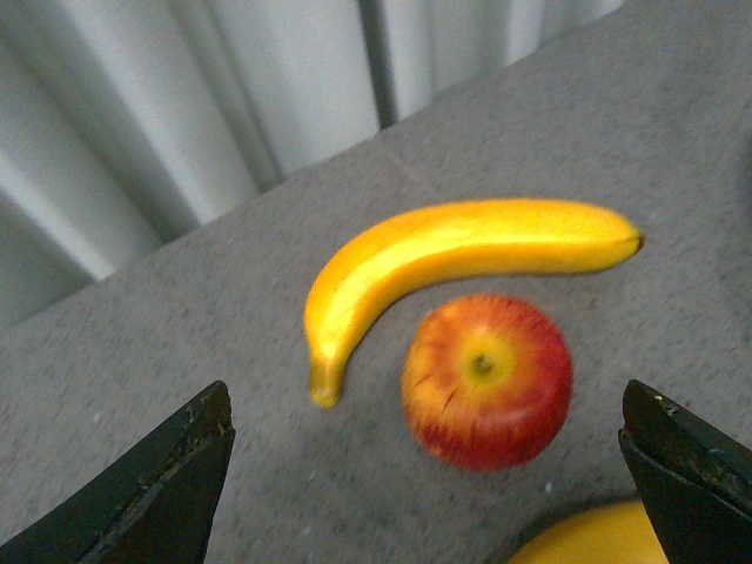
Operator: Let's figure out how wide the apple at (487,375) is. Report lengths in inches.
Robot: about 2.5 in
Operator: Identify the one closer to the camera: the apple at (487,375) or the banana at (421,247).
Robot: the apple
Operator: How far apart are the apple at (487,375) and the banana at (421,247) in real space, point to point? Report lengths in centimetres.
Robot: about 9.4 cm
